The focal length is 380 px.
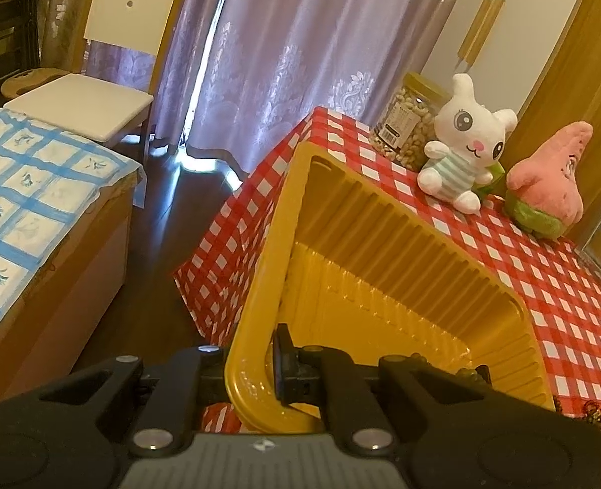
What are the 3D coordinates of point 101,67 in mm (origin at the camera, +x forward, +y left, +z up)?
(1354, 859, 785)

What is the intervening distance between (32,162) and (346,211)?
0.714 m

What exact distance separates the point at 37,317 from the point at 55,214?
0.616 feet

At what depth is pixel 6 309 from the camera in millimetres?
414

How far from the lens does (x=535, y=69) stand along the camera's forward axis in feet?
1.884

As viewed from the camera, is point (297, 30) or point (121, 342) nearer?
point (121, 342)

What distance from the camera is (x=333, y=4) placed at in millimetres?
1211

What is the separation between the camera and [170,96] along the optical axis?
1459mm

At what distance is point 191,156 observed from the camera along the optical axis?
1.671 meters

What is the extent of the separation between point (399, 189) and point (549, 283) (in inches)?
12.45

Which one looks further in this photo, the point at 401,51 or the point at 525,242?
the point at 401,51

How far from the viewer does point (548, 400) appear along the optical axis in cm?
22.3

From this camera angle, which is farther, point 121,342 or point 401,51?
point 401,51

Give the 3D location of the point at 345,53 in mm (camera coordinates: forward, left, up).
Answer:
(1337, -190, 745)

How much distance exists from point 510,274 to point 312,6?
1.202m

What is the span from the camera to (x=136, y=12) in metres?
1.001

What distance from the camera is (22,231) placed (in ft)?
1.688
